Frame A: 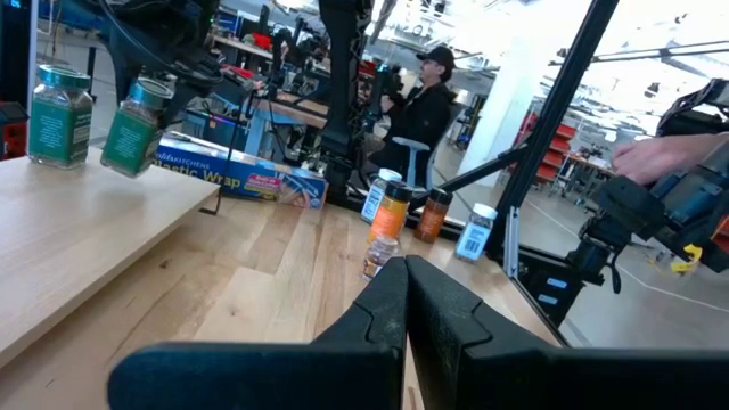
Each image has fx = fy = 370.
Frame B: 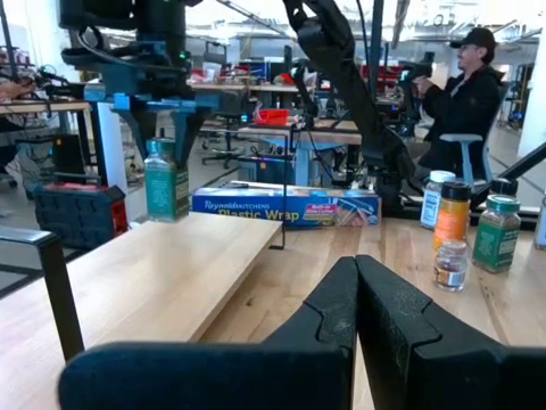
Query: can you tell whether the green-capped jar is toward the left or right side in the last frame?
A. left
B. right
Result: B
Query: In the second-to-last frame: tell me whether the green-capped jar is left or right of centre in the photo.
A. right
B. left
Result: B
